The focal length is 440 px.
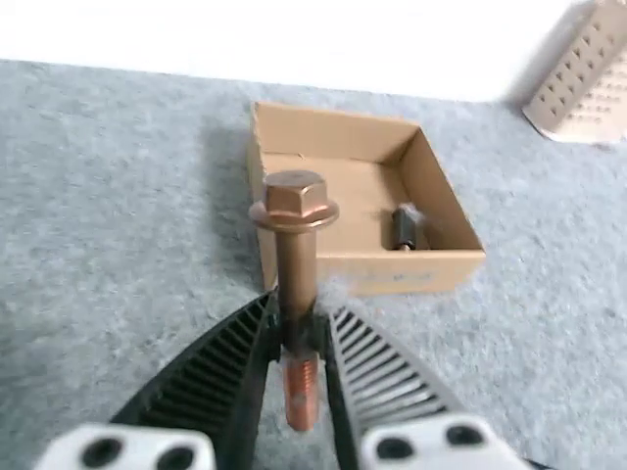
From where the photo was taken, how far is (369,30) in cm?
46.3

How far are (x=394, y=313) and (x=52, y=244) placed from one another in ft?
0.775

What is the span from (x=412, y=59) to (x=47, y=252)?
42.0 centimetres

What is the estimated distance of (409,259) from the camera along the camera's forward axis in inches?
11.62

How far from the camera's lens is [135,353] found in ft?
0.838

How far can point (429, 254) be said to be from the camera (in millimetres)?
300

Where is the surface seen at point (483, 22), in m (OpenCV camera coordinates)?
(0.189, -0.237, 0.494)

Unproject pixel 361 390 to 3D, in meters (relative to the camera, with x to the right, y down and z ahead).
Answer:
(0.009, 0.031, 0.089)

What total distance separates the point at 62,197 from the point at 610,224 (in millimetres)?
530

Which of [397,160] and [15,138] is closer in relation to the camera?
[15,138]

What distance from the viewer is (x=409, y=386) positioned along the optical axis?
3.51 inches

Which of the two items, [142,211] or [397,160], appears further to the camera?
[397,160]

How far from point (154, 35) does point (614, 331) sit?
1.584 feet

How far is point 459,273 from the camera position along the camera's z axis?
0.327 meters

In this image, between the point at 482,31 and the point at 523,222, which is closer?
the point at 523,222

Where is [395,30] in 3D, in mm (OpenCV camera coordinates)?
(86, -217, 472)

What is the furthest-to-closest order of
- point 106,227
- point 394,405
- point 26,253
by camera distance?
1. point 106,227
2. point 26,253
3. point 394,405

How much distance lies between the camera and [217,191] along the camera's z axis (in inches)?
14.03

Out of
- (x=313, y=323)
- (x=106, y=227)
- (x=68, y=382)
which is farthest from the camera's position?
(x=106, y=227)

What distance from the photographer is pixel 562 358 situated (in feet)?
1.114

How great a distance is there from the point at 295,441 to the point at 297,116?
0.247m

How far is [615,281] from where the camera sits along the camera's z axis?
0.420 meters

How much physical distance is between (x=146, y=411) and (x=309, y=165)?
0.336m
